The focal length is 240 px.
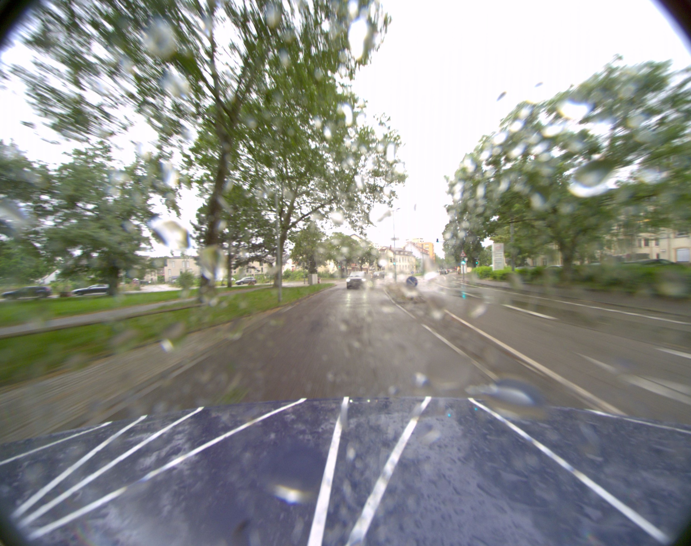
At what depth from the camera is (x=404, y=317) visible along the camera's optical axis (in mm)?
8765

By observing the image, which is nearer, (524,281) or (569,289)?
(569,289)

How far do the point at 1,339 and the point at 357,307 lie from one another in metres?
11.1

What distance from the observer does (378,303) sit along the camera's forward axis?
1258cm

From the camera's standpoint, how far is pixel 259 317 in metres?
9.27

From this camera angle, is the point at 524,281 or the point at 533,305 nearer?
the point at 533,305

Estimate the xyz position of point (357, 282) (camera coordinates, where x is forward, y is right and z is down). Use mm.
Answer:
(23412, 1045, 623)

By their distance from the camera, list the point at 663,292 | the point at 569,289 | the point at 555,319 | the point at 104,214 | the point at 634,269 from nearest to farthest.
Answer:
1. the point at 555,319
2. the point at 663,292
3. the point at 634,269
4. the point at 569,289
5. the point at 104,214

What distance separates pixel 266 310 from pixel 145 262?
2521 cm

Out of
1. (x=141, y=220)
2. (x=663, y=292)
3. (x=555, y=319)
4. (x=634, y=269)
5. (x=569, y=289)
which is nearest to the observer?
(x=555, y=319)

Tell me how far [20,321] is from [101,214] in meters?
20.4

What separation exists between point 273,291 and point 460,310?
1344cm

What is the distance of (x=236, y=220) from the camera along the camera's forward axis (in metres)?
20.0

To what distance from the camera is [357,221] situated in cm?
2137

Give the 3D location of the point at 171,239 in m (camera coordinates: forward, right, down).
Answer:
(33.11, -23.87, -4.91)

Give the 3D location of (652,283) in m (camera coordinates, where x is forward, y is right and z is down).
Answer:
(11.22, 14.13, 0.37)

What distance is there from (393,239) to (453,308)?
18.5 m

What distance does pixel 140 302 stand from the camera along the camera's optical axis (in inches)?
547

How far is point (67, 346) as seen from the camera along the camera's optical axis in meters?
5.42

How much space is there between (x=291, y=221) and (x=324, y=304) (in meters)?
11.9

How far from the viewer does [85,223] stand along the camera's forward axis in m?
20.5

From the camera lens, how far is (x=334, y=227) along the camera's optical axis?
82.4ft

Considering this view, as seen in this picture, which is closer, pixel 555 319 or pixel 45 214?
pixel 555 319
